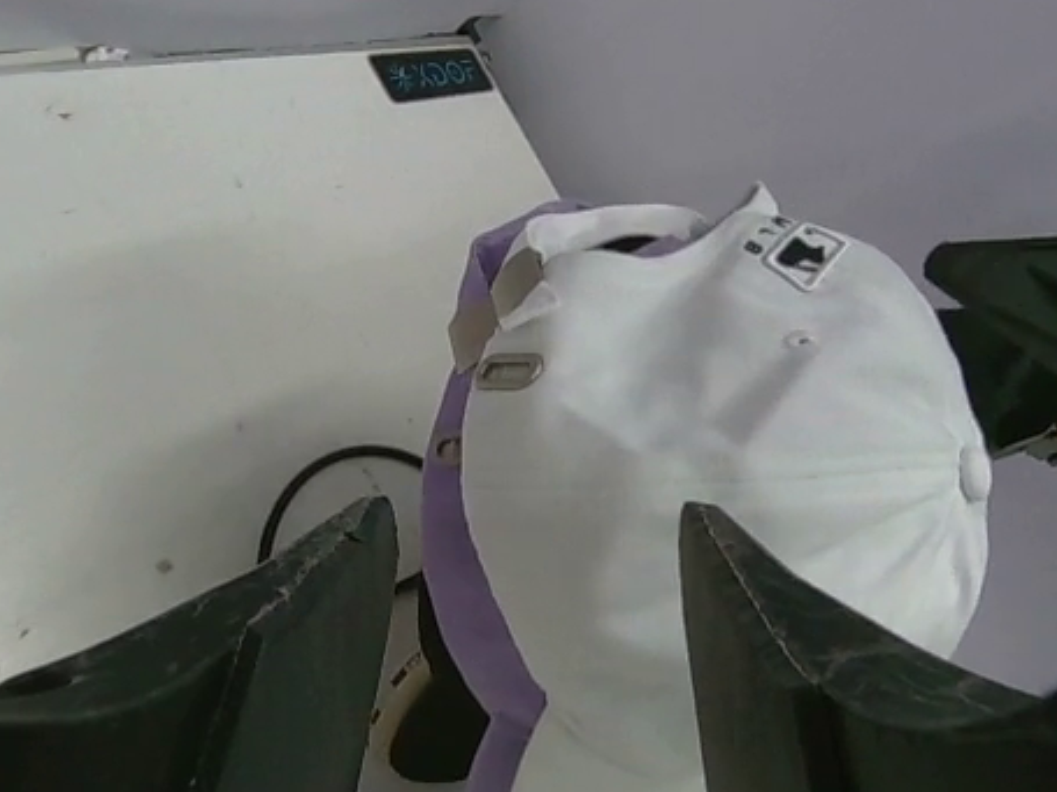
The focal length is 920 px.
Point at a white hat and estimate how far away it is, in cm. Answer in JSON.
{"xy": [758, 370], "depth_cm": 24.1}
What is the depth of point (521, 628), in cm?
24.8
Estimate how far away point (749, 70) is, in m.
0.612
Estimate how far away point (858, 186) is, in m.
0.601
